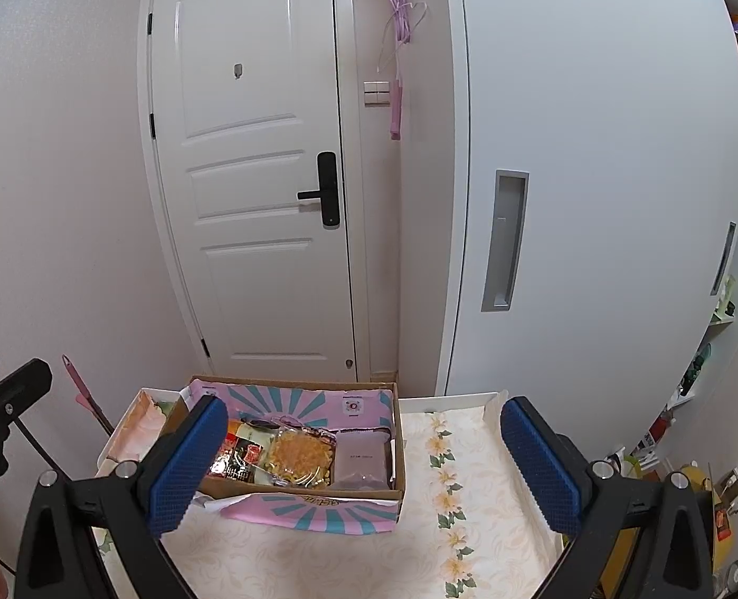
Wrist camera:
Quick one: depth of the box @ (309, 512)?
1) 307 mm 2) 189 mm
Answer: 1
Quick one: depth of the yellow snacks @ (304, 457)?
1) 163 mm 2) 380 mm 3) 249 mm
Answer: 2
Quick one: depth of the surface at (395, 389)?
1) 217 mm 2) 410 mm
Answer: 2
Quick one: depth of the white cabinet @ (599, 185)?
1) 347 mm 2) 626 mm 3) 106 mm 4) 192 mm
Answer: 1
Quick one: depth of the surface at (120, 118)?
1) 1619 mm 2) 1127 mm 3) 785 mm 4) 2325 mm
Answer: 3
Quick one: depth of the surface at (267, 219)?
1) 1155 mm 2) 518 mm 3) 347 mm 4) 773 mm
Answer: 1
